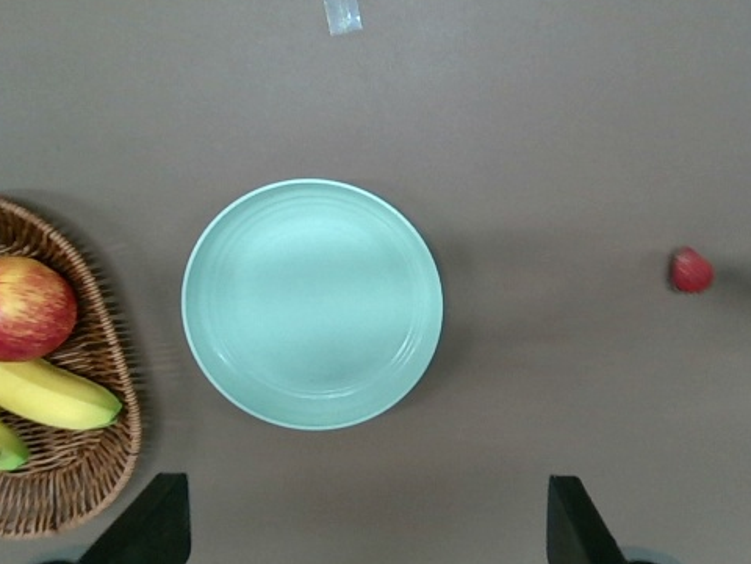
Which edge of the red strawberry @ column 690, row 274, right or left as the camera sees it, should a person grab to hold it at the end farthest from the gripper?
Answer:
right
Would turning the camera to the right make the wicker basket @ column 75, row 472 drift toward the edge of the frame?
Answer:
yes
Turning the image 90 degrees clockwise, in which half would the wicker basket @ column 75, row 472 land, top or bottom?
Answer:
top
